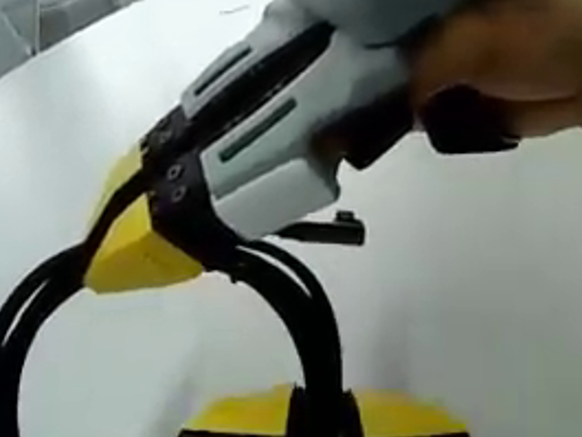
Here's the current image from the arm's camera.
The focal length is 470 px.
| camera depth of the white table seen at (563, 341) | 18.5 cm |
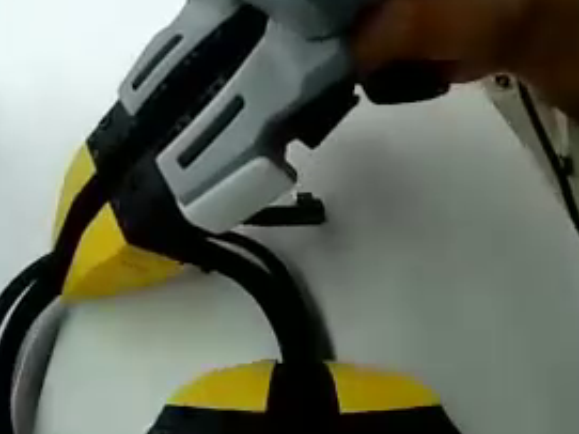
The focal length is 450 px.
| camera depth of the spot at (133, 103) | 15.4 cm |
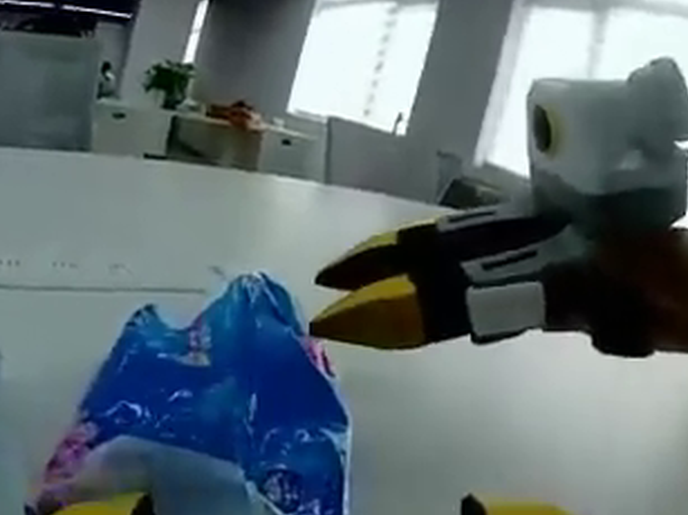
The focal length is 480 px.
| camera depth of the socket strip seen at (34, 267) | 29.5 cm |
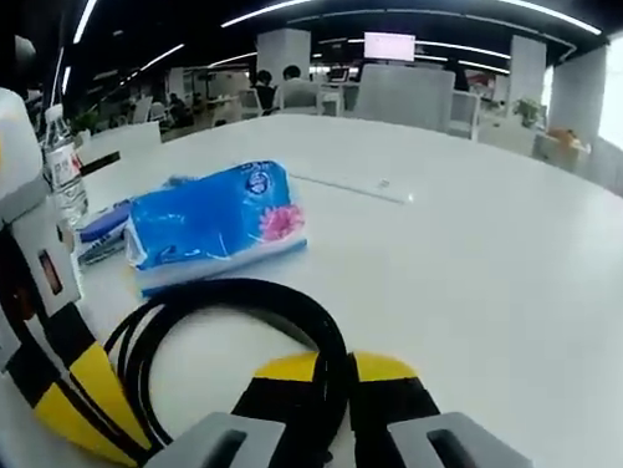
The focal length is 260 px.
| camera depth of the tissue pack seen at (214, 222) | 18.2 cm |
